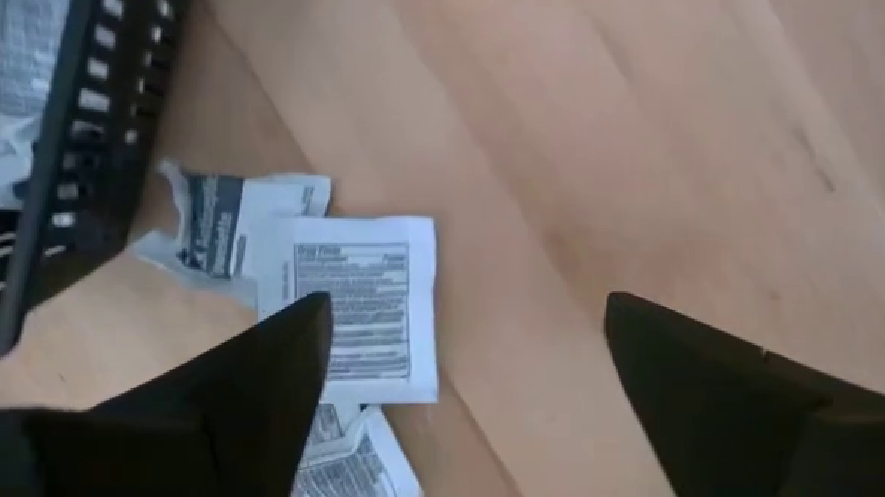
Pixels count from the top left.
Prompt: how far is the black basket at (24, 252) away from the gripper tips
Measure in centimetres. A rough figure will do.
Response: 9

